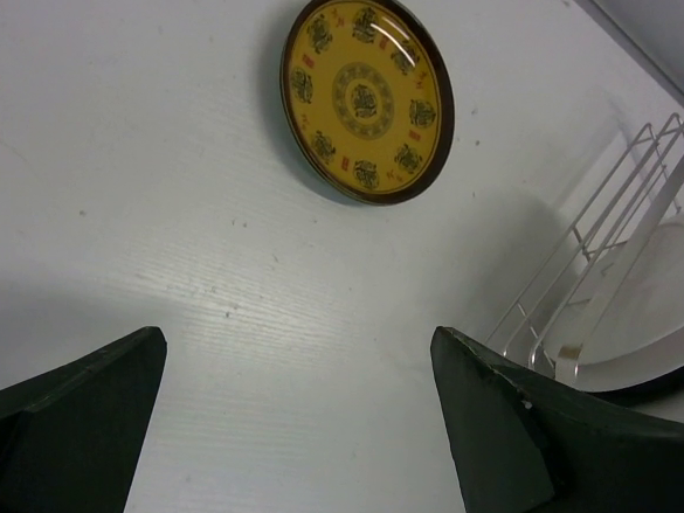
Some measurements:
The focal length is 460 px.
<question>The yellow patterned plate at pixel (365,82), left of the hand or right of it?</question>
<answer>right</answer>
